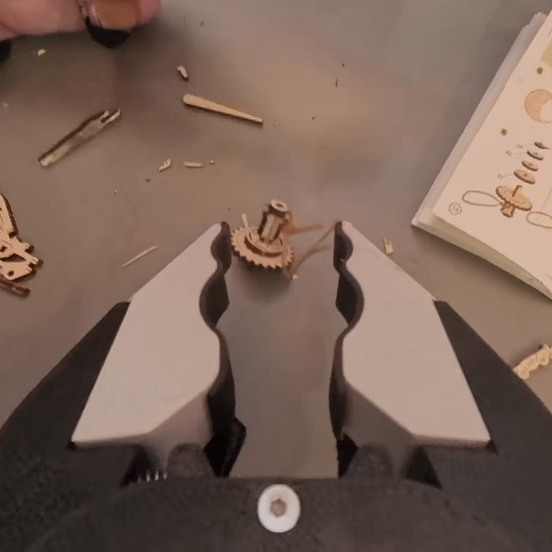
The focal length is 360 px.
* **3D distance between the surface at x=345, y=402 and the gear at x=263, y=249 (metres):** 0.11
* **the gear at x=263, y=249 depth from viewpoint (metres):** 0.18
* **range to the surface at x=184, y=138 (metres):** 0.22
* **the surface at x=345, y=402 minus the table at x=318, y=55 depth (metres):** -0.16
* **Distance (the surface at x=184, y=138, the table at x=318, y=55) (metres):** 0.11
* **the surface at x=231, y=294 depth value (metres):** 0.20
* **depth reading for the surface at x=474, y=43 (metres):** 0.23
